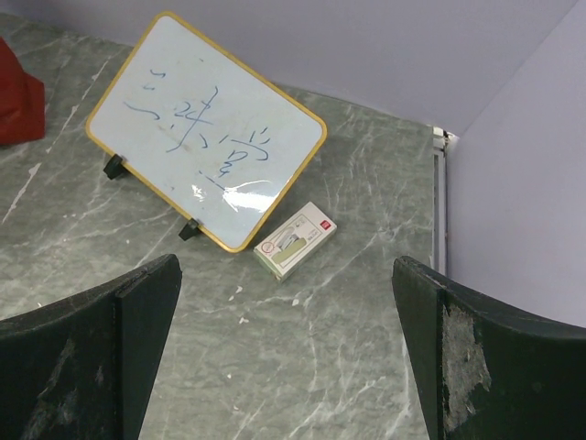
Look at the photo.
**How far away from the viewer does the whiteboard at (206, 128) sit, in cm? Number only.**
49

**how far the small white box at (295, 240) from the surface at (50, 199)
Measure in cm. Number only.**
34

**I'd like the distance from the camera to the surface at (50, 199). Measure in cm. Number only.**
49

**which one closer to camera, the surface at (448, 386) or the surface at (73, 238)?**
surface at (448, 386)

